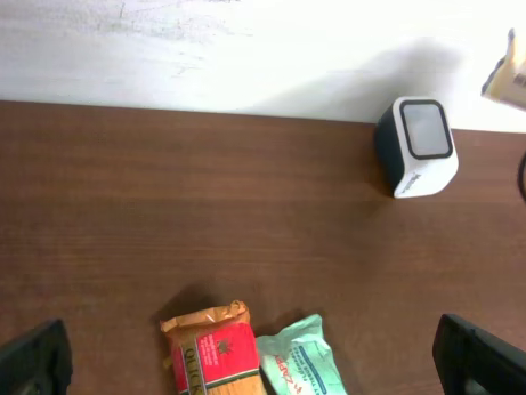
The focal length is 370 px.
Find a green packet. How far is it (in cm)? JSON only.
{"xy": [294, 353], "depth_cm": 36.5}
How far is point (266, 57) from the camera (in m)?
0.477
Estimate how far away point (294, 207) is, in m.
0.493
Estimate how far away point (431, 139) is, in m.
0.506
